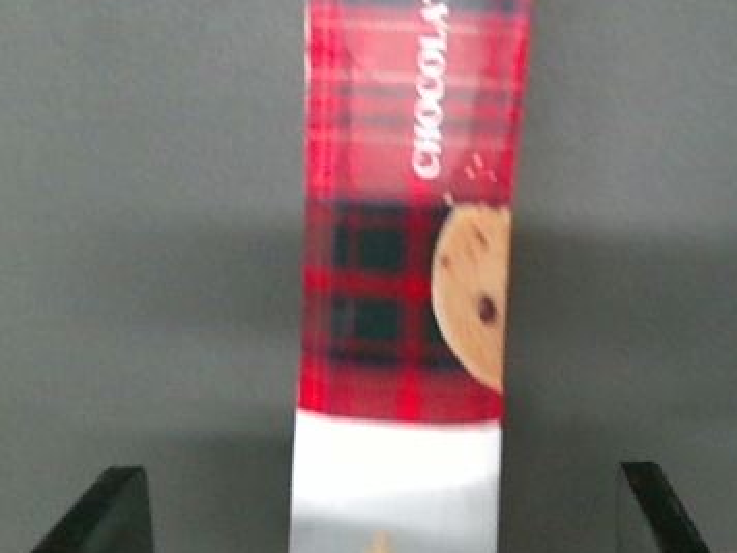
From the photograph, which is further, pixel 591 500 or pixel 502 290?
pixel 591 500

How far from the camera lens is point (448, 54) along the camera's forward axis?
13.3cm

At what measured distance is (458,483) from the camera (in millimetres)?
151

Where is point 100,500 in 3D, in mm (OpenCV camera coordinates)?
(-44, 37, 142)

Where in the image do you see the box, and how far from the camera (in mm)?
(415, 117), 136 mm

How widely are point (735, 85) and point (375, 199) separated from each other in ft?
0.439

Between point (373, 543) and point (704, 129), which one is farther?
point (704, 129)

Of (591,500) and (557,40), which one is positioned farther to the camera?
(591,500)

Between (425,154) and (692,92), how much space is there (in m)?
0.118

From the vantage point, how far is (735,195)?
22.1 cm

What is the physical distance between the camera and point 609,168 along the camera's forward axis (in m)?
0.223

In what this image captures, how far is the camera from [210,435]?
0.817 ft

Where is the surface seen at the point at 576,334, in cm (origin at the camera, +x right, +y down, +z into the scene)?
(6.1, 1.7, 23.2)

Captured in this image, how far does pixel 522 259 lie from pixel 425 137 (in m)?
0.101

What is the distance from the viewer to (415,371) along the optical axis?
0.147 metres

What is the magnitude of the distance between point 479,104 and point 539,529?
6.08 inches

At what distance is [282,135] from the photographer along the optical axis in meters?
0.231

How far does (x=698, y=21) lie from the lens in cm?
21.3
